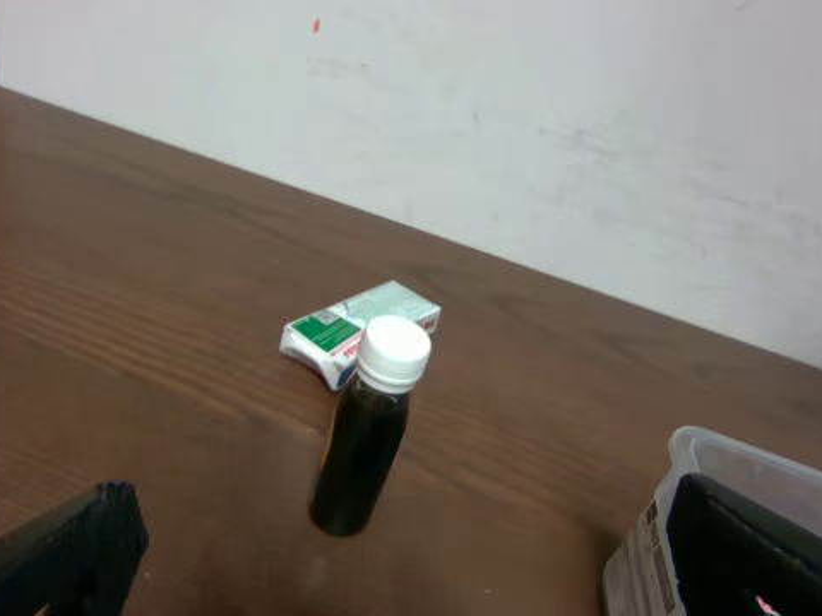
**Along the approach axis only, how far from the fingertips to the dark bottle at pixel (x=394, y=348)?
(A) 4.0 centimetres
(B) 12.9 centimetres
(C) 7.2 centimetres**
(B) 12.9 centimetres

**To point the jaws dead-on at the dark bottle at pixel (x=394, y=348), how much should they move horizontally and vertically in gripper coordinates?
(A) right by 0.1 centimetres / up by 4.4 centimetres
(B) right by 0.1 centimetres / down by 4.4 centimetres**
(B) right by 0.1 centimetres / down by 4.4 centimetres

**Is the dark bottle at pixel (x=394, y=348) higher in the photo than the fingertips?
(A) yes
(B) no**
(A) yes

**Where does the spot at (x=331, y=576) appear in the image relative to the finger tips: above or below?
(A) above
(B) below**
(B) below

